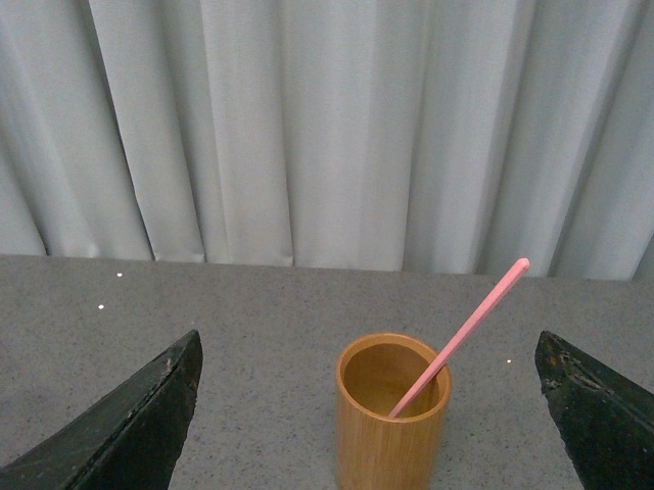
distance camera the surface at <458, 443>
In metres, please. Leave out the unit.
0.381
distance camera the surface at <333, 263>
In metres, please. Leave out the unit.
0.643
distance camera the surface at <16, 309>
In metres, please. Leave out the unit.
0.546
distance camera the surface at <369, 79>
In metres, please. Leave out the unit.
0.487
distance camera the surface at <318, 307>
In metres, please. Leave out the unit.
0.551
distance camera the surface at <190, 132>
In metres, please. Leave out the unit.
0.564
